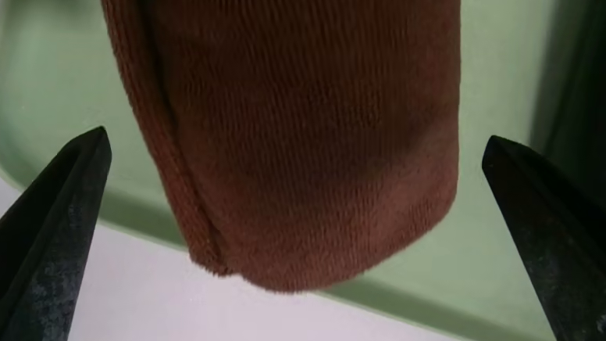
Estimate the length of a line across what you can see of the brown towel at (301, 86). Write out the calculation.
Physical size ≈ 7.7 cm
Opposite edges: (124, 86), (459, 86)
Size in pixels = 459 - 124 = 335 px
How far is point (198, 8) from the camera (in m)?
0.091
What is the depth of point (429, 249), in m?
0.219
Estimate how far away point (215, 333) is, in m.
0.242
